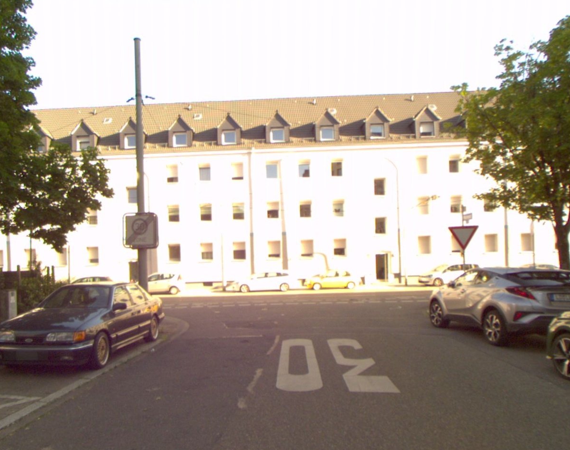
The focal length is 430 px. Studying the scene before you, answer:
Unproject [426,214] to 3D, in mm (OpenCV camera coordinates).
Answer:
(10585, -657, 35613)

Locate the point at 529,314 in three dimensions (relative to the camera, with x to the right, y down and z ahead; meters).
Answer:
(4.16, 1.60, 8.05)

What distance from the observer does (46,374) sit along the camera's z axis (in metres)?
5.85

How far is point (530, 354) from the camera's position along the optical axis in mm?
8681

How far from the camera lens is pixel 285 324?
1265cm

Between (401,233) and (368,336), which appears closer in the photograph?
(368,336)

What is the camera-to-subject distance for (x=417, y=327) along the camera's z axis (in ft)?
39.5

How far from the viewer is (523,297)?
27.3 ft

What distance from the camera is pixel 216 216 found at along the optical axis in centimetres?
3357

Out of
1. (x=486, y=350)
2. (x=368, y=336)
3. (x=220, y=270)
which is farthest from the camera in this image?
(x=220, y=270)

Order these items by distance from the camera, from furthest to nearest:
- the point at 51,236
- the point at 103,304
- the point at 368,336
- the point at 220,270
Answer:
the point at 220,270, the point at 51,236, the point at 368,336, the point at 103,304

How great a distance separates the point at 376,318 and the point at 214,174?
2256 centimetres

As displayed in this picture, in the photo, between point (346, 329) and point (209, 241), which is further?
point (209, 241)

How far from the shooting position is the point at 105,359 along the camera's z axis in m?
6.79

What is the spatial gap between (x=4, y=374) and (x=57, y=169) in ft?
23.4

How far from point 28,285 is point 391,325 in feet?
32.9

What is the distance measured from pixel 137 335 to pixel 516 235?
112 ft

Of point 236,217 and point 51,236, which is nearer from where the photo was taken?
point 51,236

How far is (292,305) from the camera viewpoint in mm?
18631

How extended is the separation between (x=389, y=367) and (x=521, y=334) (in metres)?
2.58

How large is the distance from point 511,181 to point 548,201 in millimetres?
1561

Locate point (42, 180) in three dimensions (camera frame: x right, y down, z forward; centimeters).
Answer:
(-647, -119, 1094)

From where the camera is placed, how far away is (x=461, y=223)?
3541 centimetres
